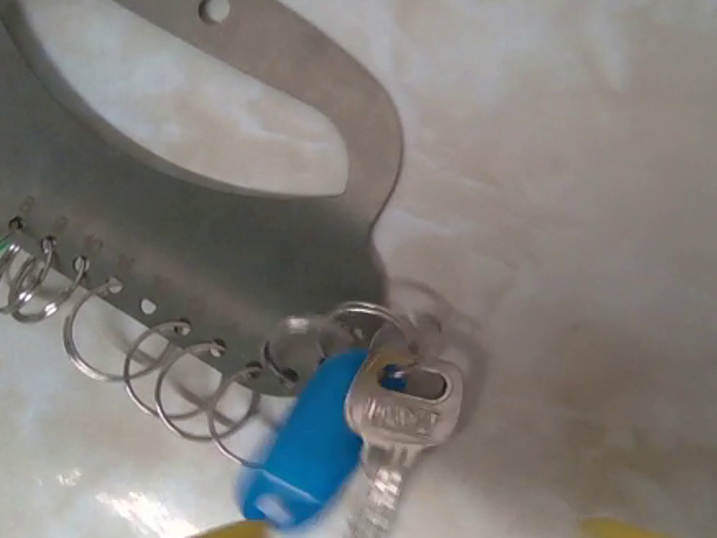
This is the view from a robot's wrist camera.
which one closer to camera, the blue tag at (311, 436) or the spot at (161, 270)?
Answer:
the blue tag at (311, 436)
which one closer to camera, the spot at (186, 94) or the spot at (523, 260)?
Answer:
the spot at (523, 260)
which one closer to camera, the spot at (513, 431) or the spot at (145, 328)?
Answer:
the spot at (513, 431)
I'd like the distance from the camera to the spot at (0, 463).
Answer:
17.1 centimetres
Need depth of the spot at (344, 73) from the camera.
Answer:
16.0 centimetres
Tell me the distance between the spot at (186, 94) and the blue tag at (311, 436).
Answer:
9.2 centimetres
